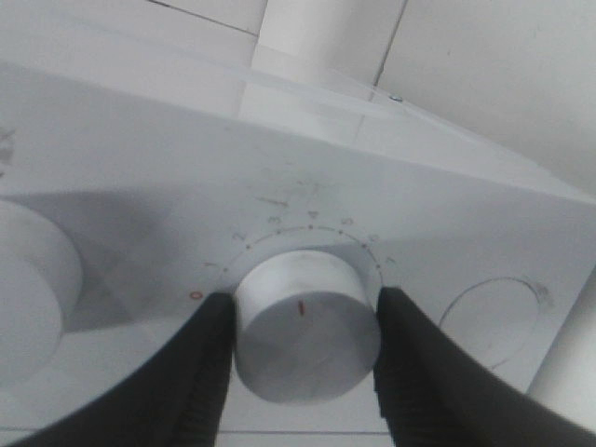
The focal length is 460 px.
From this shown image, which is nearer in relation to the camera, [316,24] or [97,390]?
[97,390]

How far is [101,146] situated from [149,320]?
0.047 meters

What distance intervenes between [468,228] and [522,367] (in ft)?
0.194

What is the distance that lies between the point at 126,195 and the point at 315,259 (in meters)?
0.047

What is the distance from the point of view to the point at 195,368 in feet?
0.265

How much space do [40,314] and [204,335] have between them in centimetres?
3.4

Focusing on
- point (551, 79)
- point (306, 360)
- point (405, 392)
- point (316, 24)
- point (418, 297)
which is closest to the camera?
point (405, 392)

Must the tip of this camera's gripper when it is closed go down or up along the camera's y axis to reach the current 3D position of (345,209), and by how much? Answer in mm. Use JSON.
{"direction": "up", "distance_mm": 30}

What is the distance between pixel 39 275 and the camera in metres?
0.092

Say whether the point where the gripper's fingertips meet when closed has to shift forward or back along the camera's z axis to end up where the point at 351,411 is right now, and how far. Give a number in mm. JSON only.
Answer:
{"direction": "forward", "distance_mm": 26}

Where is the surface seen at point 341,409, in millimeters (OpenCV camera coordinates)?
(13, 63, 145)

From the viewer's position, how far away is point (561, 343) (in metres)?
0.167

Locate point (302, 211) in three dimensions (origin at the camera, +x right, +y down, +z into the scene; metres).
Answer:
(0.001, 0.001, 0.115)

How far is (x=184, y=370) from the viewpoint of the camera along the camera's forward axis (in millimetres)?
80

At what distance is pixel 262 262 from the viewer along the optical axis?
0.388 feet

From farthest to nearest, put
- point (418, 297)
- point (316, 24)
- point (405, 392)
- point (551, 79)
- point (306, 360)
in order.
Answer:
point (316, 24)
point (551, 79)
point (418, 297)
point (306, 360)
point (405, 392)

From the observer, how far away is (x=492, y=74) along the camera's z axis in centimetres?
23.8

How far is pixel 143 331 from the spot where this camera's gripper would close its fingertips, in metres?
0.040

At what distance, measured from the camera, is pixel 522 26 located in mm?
227

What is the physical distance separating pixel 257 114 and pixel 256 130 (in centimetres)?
1.2

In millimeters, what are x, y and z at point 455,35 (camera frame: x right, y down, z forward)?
(94, -101, 279)

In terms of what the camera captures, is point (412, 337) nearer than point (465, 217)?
Yes

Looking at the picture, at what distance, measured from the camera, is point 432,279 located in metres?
0.131

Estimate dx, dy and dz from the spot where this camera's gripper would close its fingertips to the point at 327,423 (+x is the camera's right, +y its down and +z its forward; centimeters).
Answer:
(0.9, 3.7, 2.6)

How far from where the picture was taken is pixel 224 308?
105mm

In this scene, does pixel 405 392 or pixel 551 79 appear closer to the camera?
pixel 405 392

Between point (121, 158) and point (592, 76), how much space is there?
17.6cm
